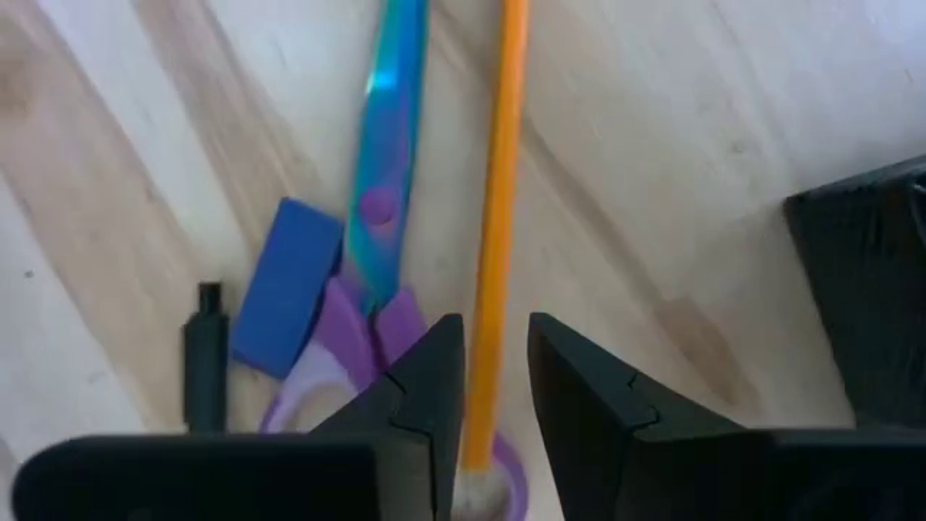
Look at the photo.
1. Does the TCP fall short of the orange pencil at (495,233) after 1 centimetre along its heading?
Yes.
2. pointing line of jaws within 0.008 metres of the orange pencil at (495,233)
No.
